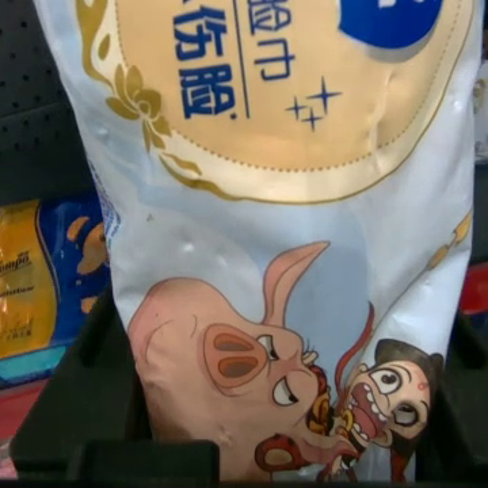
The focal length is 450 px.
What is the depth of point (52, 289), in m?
0.34
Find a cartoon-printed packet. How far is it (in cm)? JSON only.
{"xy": [48, 283], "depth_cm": 33.9}
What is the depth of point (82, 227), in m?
0.37
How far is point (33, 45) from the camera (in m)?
0.45
